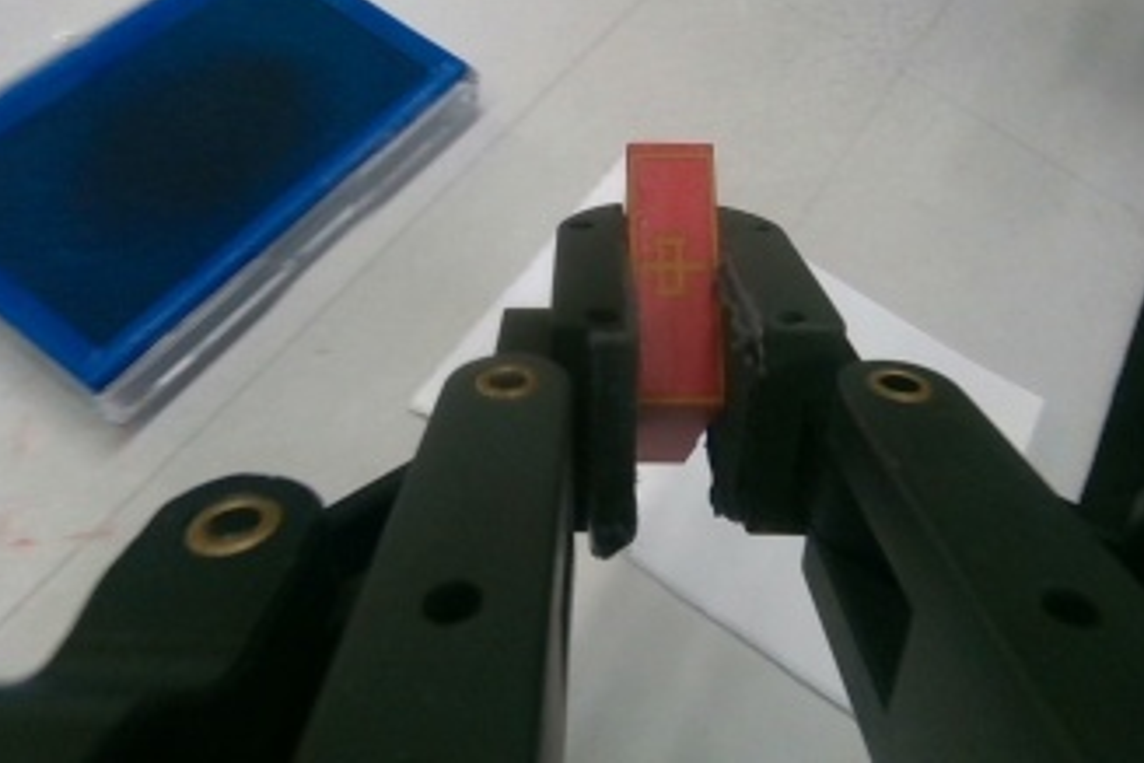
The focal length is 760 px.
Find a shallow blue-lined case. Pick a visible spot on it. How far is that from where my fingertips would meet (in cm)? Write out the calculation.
Where the fingertips would meet: pixel (642, 310), depth ~ 10.8 cm
Shallow blue-lined case: pixel (120, 201), depth ~ 19.1 cm
Ahead = object depth - fingertip depth = 19.1 - 10.8 = 8.3 cm
Right of the fingertips ~ -12.8 cm
Down from the fingertips ~ -3.1 cm
Total distance = sqrt(ahead**2 + right**2 + down**2) = sqrt(8.3**2 + (-12.8)**2 + (-3.1)**2) = 15.6 cm
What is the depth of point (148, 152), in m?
0.198
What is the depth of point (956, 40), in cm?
29.2
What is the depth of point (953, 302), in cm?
23.6
